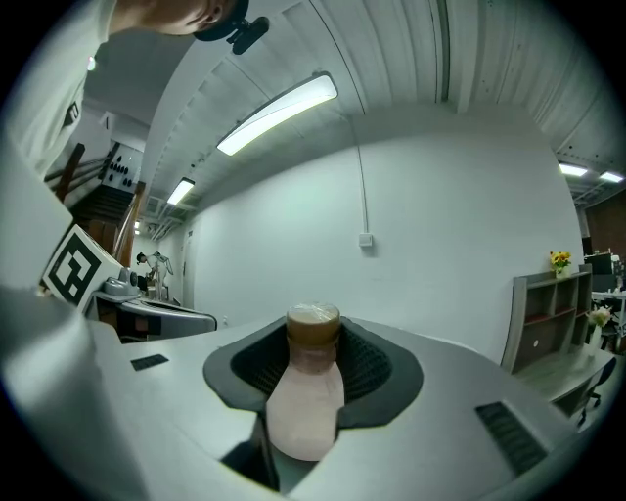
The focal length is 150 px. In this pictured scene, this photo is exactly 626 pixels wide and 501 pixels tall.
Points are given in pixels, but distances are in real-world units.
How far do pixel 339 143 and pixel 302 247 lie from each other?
105.2 cm

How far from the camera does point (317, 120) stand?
129.1 cm

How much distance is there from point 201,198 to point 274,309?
337.1 cm

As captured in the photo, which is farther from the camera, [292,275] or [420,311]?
[292,275]

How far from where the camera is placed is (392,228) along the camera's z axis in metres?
0.933

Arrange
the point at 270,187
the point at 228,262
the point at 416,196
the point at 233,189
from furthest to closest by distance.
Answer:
the point at 233,189 > the point at 228,262 > the point at 270,187 > the point at 416,196

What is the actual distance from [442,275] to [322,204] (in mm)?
1030

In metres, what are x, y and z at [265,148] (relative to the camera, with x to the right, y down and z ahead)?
(-0.641, -1.319, 1.699)

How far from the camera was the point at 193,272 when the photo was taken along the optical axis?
2688 mm

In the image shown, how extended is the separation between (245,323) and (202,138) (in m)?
2.379

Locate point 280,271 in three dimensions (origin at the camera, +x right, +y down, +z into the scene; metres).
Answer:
(-0.320, 0.227, 1.376)

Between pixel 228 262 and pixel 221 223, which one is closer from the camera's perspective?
pixel 228 262

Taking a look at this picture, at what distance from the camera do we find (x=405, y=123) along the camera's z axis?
93.6cm

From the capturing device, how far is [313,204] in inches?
50.68

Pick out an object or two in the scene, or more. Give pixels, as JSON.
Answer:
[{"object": "small bottle", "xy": [305, 391]}]

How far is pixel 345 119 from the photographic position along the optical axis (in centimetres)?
121.4

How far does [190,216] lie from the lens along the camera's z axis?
3.355m

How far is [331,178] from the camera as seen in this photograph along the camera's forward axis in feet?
4.046
